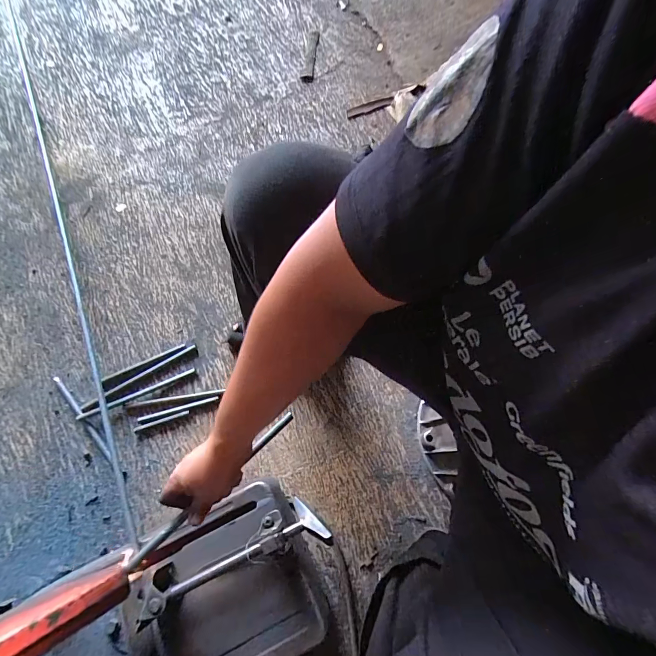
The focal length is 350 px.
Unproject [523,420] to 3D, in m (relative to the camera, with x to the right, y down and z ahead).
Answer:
(0.115, 0.055, 0.208)

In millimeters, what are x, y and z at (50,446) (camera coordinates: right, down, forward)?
(-553, 238, 683)

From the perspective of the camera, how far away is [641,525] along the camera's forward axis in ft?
0.46

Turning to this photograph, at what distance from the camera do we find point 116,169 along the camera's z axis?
3.068ft

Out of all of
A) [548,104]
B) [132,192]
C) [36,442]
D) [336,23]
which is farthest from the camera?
[336,23]

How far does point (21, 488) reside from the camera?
2.162ft

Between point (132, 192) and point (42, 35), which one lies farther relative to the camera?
point (42, 35)

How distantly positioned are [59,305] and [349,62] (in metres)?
1.05

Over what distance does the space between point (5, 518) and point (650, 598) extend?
927 millimetres

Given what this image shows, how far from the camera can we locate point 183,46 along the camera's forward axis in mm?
1130

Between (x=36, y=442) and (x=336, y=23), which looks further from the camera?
(x=336, y=23)

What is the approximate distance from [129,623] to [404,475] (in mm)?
493

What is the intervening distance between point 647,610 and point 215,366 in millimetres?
706

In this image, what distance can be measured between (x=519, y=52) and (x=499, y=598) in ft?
1.27

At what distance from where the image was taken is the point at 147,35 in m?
1.17

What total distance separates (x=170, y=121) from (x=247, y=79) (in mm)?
260

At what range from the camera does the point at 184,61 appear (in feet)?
3.63

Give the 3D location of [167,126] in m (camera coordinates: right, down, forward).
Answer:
(-0.454, -0.569, 1.000)

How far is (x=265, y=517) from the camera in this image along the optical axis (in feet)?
1.86

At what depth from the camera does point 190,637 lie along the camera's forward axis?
0.51 metres

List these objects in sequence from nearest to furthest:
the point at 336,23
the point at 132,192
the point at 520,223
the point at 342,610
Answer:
1. the point at 520,223
2. the point at 342,610
3. the point at 132,192
4. the point at 336,23

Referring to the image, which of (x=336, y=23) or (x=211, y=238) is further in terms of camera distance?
(x=336, y=23)

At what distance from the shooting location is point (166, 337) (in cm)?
76.6
